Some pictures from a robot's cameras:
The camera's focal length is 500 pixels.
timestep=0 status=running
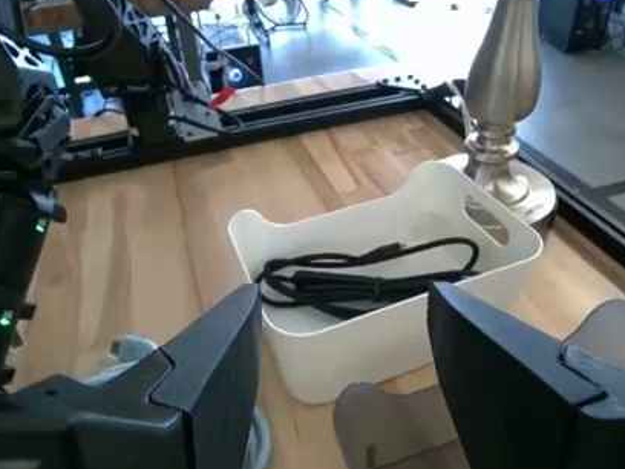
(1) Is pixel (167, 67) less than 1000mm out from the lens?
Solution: Yep
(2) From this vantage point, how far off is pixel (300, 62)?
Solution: Around 3223mm
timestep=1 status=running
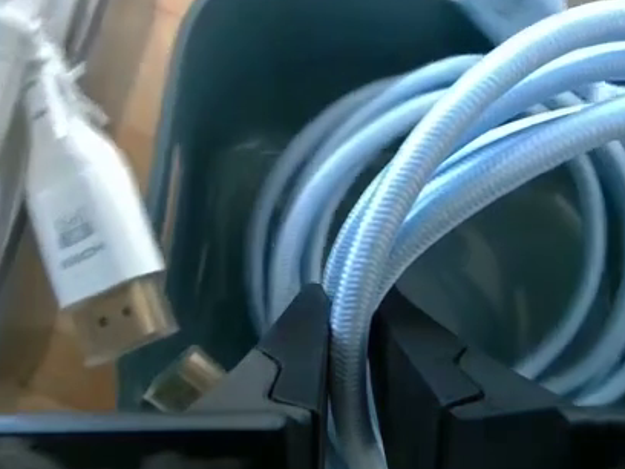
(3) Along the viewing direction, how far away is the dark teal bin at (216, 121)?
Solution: Around 161mm
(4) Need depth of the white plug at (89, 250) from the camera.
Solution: Around 85mm
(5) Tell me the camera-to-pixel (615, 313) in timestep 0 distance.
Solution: Around 381mm
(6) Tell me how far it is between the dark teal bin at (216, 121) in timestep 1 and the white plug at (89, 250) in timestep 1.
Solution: Around 86mm
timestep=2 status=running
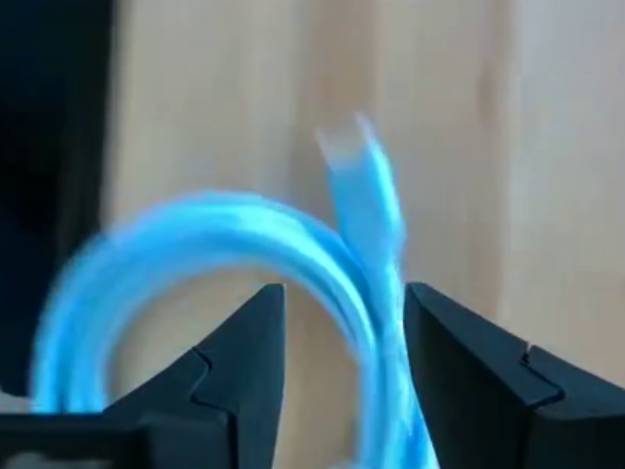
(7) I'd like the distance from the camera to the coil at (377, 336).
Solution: Around 150mm
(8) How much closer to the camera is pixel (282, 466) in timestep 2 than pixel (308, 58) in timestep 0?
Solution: 3078mm
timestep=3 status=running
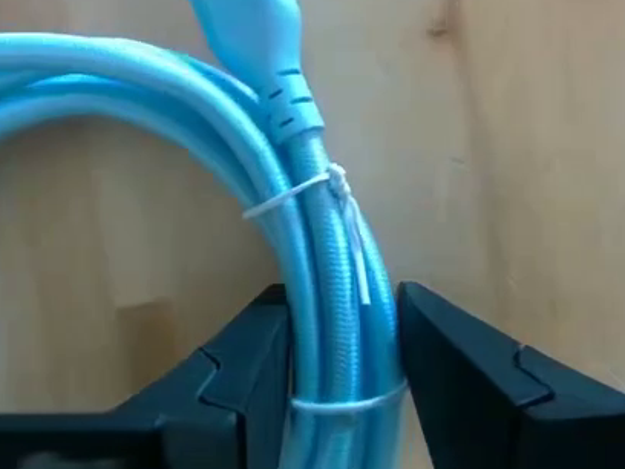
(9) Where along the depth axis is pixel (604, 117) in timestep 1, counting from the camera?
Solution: Around 89mm
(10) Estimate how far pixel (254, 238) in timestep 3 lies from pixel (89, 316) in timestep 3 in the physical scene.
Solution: Around 40mm
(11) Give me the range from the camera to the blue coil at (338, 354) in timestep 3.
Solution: Around 93mm
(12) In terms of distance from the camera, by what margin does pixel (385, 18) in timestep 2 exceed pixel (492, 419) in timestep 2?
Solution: Around 90mm
